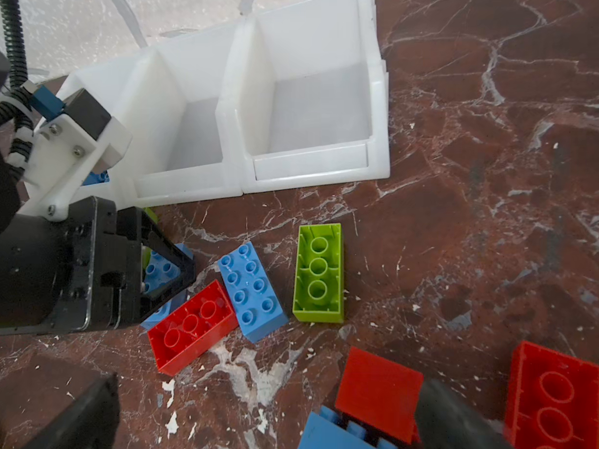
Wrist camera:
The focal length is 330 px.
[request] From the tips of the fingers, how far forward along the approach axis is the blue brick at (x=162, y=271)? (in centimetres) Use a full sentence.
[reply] The approach depth from the fingertips to the blue brick at (x=162, y=271) is about 14.8 centimetres.
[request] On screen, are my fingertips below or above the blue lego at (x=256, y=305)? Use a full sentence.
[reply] The fingertips appear below the blue lego at (x=256, y=305) in the frame.
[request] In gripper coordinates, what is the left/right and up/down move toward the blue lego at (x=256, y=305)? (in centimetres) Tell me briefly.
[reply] It's 0.2 centimetres left and 7.7 centimetres down.
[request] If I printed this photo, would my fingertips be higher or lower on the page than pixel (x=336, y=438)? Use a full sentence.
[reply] In the photo, the fingertips appear higher than pixel (x=336, y=438).
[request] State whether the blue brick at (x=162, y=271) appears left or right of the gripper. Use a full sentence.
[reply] To grasp the blue brick at (x=162, y=271), the jaws have to slide left.
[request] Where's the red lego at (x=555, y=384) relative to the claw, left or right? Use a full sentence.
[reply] To reach the red lego at (x=555, y=384), the hand has to go right.
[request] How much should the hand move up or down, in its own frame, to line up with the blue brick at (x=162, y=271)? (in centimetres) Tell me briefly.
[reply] Move the gripper 7.0 centimetres down.
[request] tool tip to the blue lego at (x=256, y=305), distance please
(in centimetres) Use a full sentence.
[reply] The separation between the fingertips and the blue lego at (x=256, y=305) measures 14.2 centimetres.
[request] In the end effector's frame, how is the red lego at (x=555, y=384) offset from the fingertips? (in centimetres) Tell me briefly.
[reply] It's 14.7 centimetres right, 5.9 centimetres down and 4.5 centimetres forward.
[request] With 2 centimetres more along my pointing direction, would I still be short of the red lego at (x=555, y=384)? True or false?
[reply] True.
